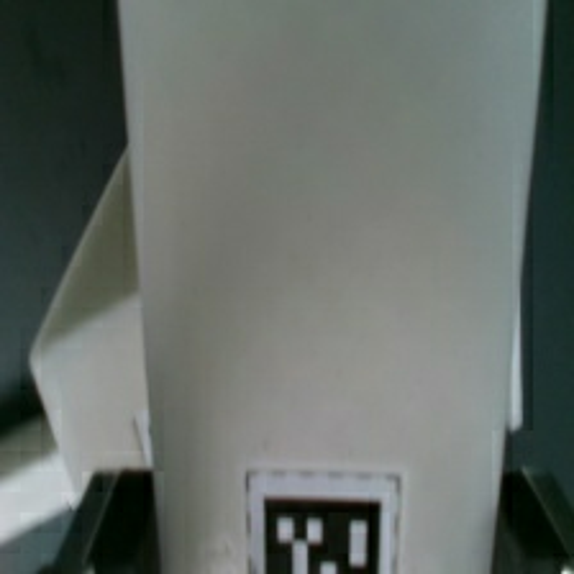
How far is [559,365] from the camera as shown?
0.276 metres

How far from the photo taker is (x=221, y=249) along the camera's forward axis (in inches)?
2.59

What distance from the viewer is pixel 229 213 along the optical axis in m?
0.065

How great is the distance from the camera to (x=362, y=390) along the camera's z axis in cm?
6.9

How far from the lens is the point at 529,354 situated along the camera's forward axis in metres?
0.271

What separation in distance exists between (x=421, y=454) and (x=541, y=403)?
0.853 feet

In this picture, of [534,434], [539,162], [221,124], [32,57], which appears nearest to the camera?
[221,124]

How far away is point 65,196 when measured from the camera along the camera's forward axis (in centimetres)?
22.3

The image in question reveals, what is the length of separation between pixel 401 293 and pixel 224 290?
0.096 ft

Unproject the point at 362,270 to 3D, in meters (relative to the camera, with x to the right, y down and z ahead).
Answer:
(0.012, -0.001, 0.066)

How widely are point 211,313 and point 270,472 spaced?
0.062 feet

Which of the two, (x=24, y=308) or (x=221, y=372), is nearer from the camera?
(x=221, y=372)

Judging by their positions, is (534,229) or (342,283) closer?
(342,283)

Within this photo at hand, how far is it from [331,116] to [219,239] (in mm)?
21

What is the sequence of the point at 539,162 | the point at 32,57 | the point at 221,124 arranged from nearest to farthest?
the point at 221,124
the point at 32,57
the point at 539,162

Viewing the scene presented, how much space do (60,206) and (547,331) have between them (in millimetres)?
303

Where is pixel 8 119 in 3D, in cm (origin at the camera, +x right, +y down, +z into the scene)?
(-14.8, -4.8, 21.3)

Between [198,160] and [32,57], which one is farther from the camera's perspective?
[32,57]

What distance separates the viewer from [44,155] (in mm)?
217

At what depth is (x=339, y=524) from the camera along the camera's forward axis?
2.84 inches

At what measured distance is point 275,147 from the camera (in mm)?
63

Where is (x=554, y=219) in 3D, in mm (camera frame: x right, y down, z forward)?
(164, -22, 253)

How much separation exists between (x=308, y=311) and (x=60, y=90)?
198 mm
